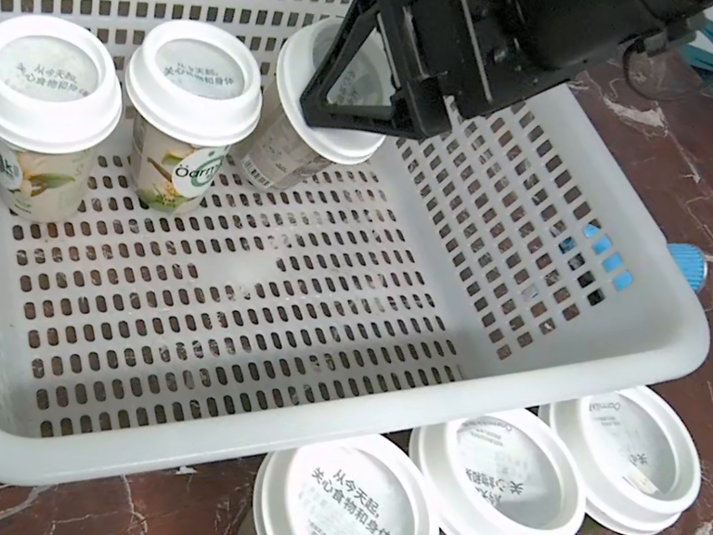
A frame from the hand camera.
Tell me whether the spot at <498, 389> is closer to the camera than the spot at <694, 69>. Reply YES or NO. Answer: YES
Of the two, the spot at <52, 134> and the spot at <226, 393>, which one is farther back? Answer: spot at <226, 393>
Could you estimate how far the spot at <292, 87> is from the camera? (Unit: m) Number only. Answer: 0.342
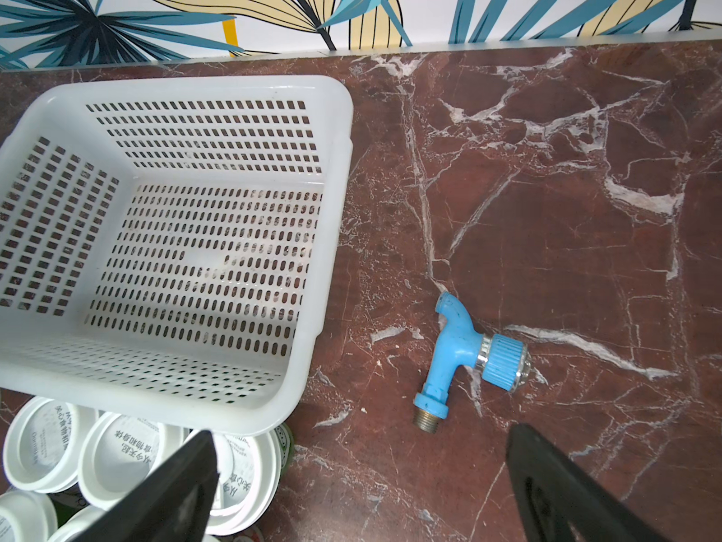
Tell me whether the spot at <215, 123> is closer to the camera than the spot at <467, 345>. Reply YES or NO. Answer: NO
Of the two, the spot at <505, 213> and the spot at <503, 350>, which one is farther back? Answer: spot at <505, 213>
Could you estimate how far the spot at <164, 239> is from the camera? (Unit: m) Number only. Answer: 0.358
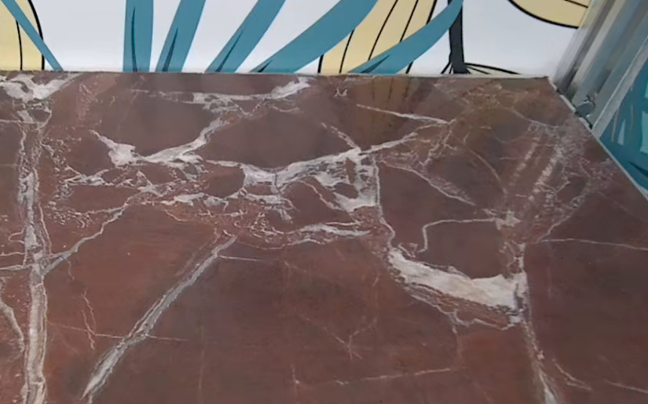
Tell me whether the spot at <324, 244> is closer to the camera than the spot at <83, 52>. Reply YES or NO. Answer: YES
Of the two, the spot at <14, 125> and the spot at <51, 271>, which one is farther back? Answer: spot at <14, 125>
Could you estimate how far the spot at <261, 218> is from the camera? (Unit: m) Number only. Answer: 0.294
